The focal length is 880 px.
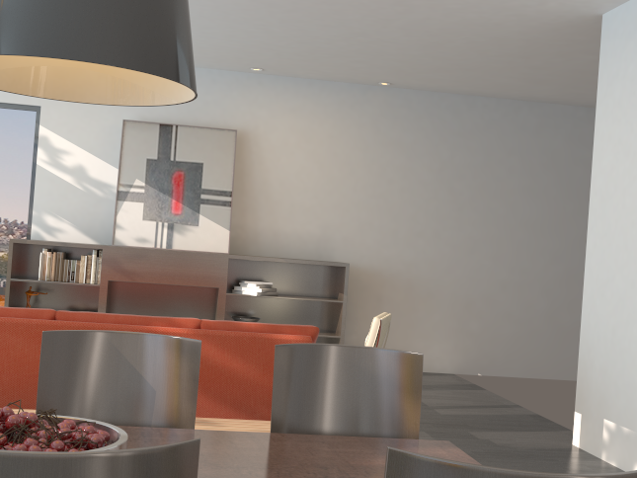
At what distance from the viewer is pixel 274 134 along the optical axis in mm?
9568

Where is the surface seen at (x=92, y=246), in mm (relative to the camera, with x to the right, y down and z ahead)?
(-2234, 73, 8589)

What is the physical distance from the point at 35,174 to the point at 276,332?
5366 mm

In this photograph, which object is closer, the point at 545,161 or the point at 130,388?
the point at 130,388

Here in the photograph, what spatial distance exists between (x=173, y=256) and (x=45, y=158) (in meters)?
1.81

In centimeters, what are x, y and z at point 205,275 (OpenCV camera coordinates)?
(-113, 36, 877)

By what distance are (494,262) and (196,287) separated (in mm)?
3449

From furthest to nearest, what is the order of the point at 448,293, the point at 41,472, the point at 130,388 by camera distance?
the point at 448,293, the point at 130,388, the point at 41,472

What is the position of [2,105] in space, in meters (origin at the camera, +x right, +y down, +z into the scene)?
(-3.33, -1.41, 9.15)

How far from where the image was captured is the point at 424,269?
9.85m

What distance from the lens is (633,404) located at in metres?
5.65

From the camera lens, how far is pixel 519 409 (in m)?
7.81

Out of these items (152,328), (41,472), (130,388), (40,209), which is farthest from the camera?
(40,209)

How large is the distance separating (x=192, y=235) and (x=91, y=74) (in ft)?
22.6

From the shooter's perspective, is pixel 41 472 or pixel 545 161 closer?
pixel 41 472

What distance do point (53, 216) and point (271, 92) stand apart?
2.69 metres

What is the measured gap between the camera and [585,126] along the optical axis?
33.3 feet

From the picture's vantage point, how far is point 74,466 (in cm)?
118

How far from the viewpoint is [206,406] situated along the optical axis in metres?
4.70

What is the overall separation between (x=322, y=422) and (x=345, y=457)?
42 cm

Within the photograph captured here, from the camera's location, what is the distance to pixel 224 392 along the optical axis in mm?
4702

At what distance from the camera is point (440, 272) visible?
32.4ft

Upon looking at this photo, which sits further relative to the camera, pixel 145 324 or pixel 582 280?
pixel 582 280
